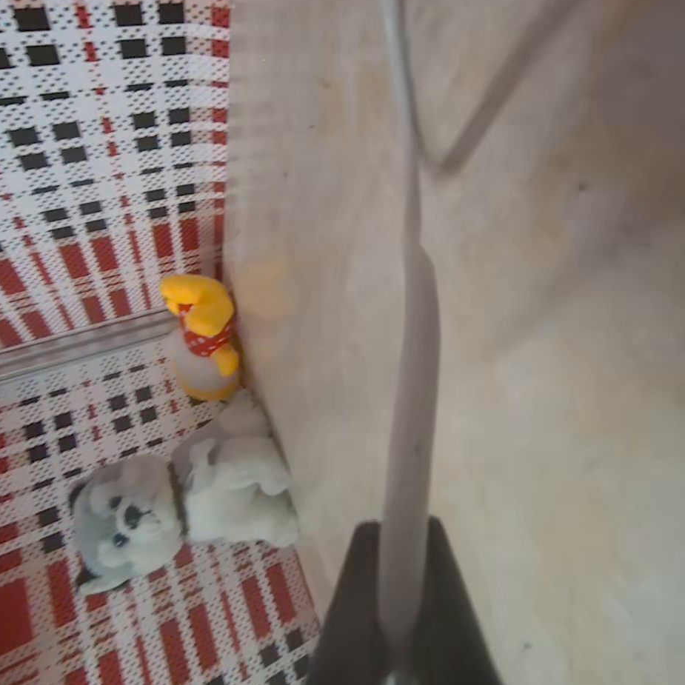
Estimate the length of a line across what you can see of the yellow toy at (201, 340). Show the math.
True span ≈ 16.8 cm
Opposite edges: (194, 275), (209, 400)
Apparent span = √((209 − 194)² + (400 − 275)²) = 126 px
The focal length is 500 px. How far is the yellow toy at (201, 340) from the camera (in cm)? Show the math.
Distance = focal length × true span / apparent span = 500 × 16.8 / 126 = 66.7 cm
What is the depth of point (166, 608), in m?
0.644
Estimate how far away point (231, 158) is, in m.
0.496
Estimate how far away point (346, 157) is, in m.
0.262
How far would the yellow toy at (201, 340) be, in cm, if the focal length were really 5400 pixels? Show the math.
Distance = focal length × true span / apparent span = 5400 × 16.8 / 126 = 720.0 cm
